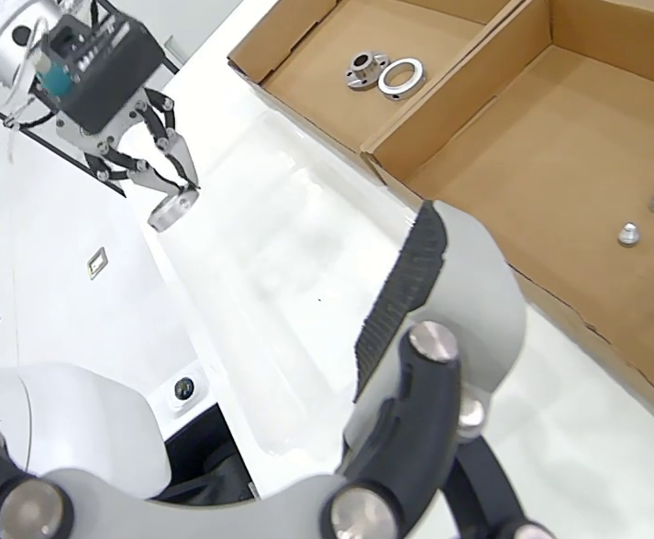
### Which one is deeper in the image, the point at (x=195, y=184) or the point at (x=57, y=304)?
point at (x=57, y=304)

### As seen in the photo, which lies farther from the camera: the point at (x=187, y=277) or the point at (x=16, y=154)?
point at (x=16, y=154)

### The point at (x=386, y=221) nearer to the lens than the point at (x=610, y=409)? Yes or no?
No.

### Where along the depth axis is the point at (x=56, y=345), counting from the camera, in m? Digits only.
1.866

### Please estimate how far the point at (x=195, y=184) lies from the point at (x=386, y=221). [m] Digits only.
0.210

